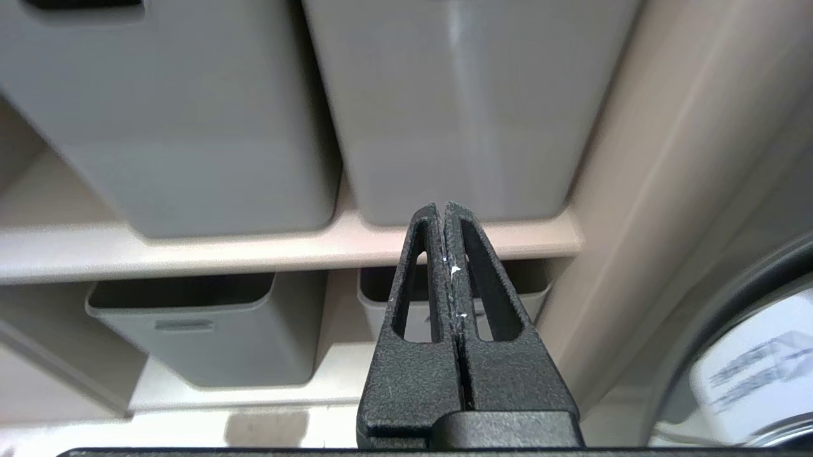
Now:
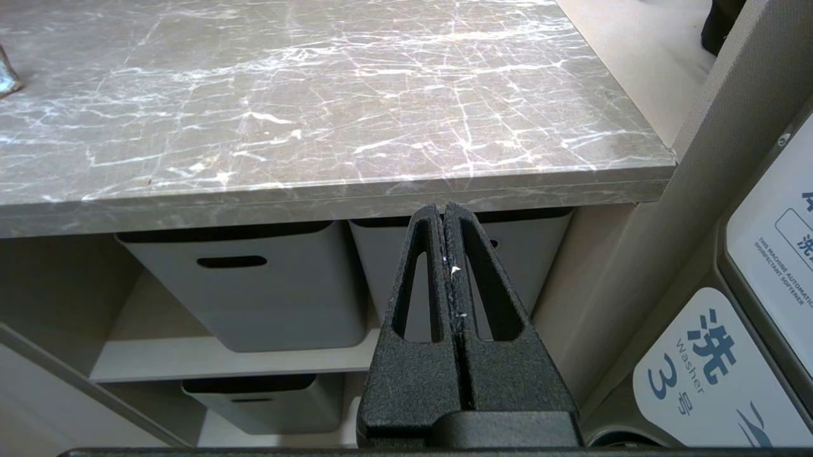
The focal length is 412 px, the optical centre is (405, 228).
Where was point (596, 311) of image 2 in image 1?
[711, 88]
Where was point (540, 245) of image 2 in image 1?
out of view
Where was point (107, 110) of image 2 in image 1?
out of view
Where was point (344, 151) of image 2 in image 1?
out of view
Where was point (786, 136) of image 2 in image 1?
out of view
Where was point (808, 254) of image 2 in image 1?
out of view
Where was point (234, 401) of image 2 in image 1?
[159, 327]
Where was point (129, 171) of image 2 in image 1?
out of view
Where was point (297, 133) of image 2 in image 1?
out of view
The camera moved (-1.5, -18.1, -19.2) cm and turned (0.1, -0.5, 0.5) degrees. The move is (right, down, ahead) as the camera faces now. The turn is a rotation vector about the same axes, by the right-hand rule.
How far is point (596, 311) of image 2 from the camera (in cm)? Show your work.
In image 1: (711, 88)
Lens distortion: small
With the camera's turn undone = (711, 88) rotated by (-0.1, 0.5, -0.5) degrees = (715, 85)
Shift in y = 85 - 311 = -226 px
Pixels from centre = 85 - 228 = -143 px
Depth = (focal length × move down - pixels from centre × move ahead) / shift = (412 × (-18.1) - (-143) × (-19.2)) / (-226) = (-7457.2 - 2745.6) / (-226) = -10202.8 / (-226) = 45.1 cm
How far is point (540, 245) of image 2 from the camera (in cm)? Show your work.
In image 1: out of view, so can't triangulate
Depth ≈ 46.3 cm
